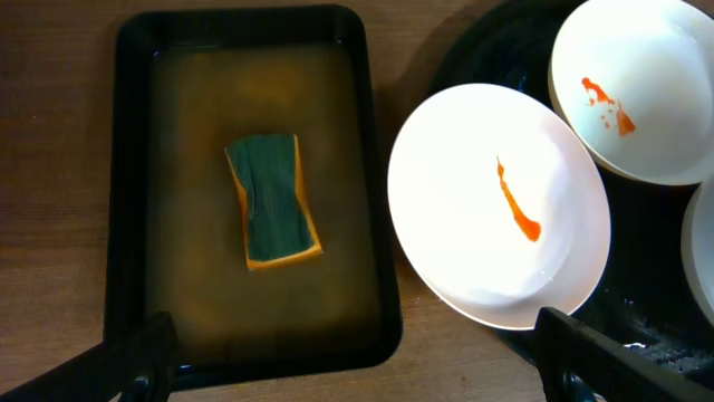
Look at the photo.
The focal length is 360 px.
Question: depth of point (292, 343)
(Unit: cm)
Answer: 26.7

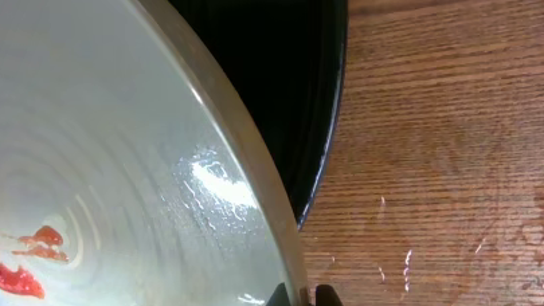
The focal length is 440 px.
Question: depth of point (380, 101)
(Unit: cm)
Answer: 16.2

